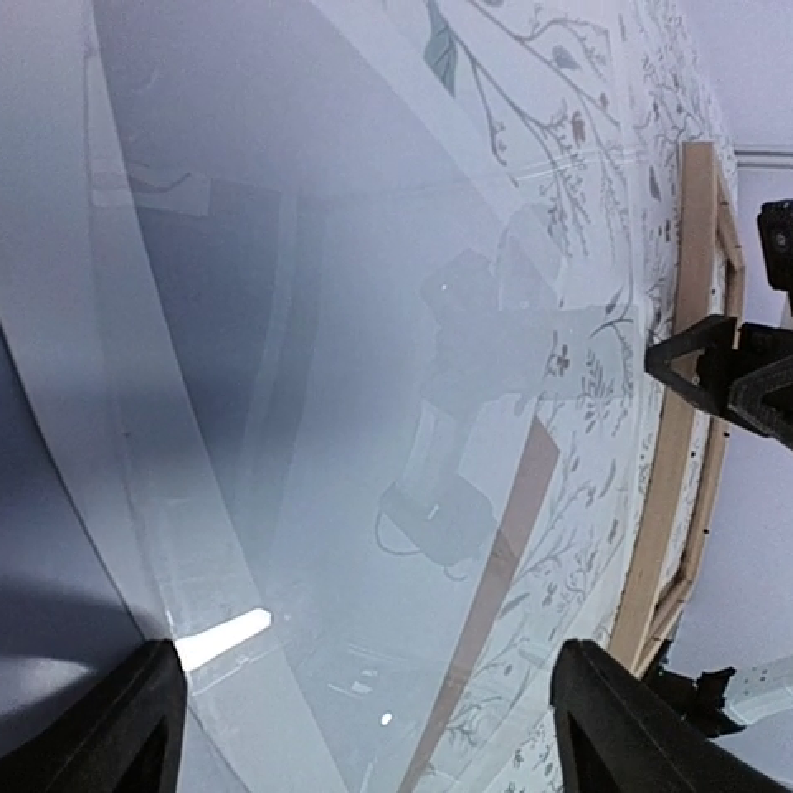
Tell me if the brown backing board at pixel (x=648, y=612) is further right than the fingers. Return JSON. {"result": true}
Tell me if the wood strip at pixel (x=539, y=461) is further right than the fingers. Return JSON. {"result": true}
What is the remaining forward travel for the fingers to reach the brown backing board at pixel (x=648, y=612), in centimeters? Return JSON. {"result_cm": 19.7}
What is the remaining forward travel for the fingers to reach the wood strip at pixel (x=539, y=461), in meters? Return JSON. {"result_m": 0.114}
